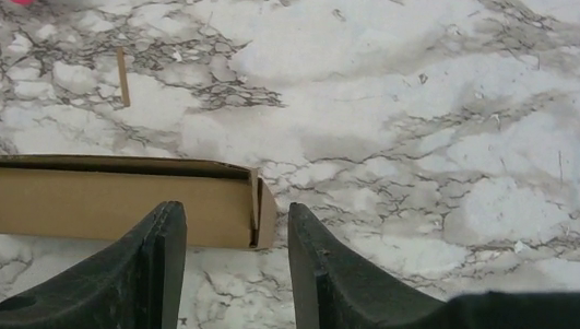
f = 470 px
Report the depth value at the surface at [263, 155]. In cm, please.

Approx. 34.5 cm.

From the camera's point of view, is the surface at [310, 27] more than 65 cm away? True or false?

False.

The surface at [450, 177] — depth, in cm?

Approx. 34.1 cm.

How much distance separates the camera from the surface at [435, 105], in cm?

Approx. 35.1 cm.

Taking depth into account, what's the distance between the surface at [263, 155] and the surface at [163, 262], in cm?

Approx. 23.7 cm.

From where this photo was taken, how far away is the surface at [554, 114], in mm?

Approx. 349 mm.

